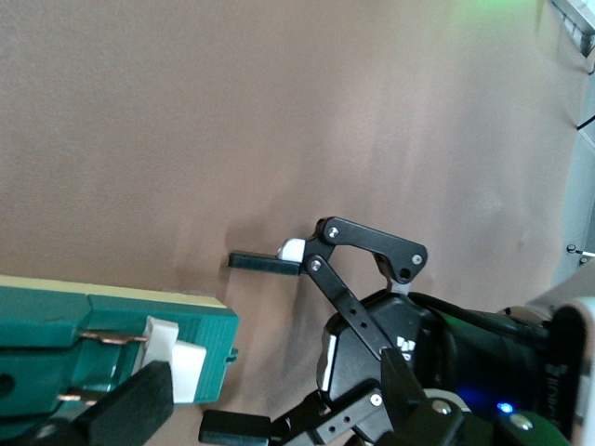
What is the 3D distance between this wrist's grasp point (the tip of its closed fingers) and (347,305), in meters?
0.042

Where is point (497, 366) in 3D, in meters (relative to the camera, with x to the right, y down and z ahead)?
(0.092, 0.066, 0.166)

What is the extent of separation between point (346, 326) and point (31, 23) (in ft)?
0.604

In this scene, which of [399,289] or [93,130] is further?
[399,289]

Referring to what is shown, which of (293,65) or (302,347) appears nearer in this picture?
(293,65)

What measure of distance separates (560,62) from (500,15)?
0.580 ft

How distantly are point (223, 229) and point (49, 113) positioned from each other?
0.094 metres

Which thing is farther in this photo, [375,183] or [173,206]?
[375,183]

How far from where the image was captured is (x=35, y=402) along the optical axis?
0.116 metres

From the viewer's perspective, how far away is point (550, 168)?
495 millimetres

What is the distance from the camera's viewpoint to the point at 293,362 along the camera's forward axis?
247 millimetres

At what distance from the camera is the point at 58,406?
12.3 cm

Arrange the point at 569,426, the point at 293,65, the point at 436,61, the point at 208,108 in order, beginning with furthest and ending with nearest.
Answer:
the point at 436,61, the point at 293,65, the point at 208,108, the point at 569,426

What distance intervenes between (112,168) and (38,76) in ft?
0.141

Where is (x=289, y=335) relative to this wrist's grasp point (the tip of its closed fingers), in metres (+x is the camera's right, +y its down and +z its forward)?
(0.004, 0.015, 0.077)

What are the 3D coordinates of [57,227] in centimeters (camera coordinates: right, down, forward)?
(-10.3, 0.1, 15.1)

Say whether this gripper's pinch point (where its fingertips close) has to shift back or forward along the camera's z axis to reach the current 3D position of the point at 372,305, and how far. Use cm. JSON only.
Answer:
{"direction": "forward", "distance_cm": 2.3}

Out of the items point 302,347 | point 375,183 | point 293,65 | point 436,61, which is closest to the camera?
point 293,65

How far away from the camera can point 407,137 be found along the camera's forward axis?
0.950 ft

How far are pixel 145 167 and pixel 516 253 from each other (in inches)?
18.25

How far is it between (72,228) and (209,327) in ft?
0.243

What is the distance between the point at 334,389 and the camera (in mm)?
178

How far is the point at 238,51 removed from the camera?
0.190 metres

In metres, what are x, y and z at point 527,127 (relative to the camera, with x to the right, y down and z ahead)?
(0.276, -0.117, 0.431)

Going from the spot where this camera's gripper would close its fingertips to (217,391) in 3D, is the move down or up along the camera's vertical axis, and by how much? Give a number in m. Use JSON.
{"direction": "down", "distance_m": 0.023}

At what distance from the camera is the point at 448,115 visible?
32.2cm

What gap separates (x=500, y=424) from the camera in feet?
0.312
